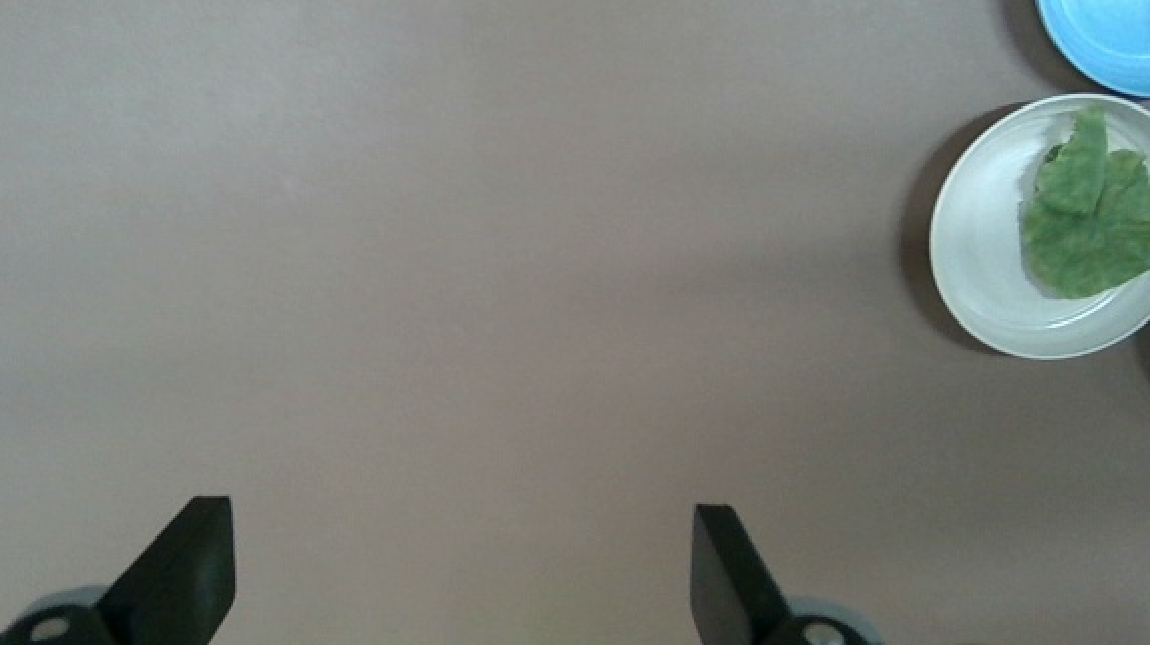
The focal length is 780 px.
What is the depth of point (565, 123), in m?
0.582
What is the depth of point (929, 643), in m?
0.660
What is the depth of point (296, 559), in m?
0.657
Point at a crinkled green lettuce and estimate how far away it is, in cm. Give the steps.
Position in the image: (1084, 224)
Edges: (1085, 107), (1085, 296)
Size in the image = 296 - 107 = 189 px
Physical size ~ 14.3 cm
Depth = focal length * physical size / size in the image = 780 * 14.3 / 189 = 59.0 cm
